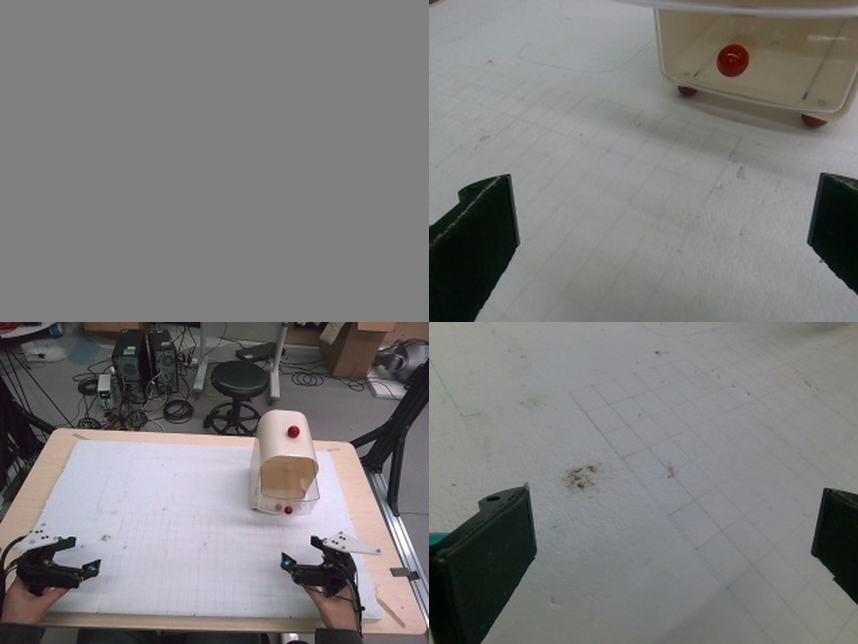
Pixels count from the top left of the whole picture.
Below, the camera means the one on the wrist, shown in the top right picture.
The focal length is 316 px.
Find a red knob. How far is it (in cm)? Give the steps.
Position in the image: (732, 60)
Edge pixels: (732, 45), (732, 76)
Size in pixels = 76 - 45 = 31 px
Actual size: about 1.6 cm
Depth = focal length * actual size / size in pixels = 316 * 1.6 / 31 = 16.3 cm
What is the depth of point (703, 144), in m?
0.208
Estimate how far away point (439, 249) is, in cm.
6.1
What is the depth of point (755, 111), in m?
0.223
